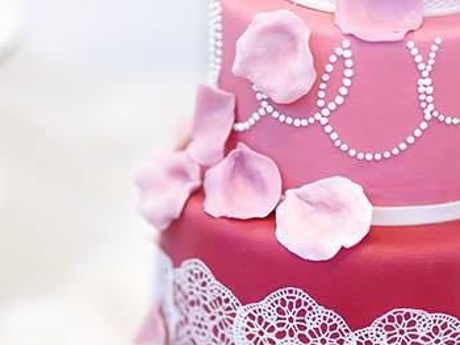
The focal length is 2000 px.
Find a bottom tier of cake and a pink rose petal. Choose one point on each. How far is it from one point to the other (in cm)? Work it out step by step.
Bottom tier of cake: at (373, 311), depth ≈ 117.1 cm
Pink rose petal: at (323, 217), depth ≈ 117.2 cm
Difference in the image plane ≈ 6.2 cm
Depth difference = 117.2 - 117.1 = 0.1 cm
Total distance = √(difference in the image plane² + depth difference²) = √(6.2² + 0.1²) = 6.2 cm
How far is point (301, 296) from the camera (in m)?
1.177
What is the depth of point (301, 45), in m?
1.154
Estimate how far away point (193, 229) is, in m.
1.220
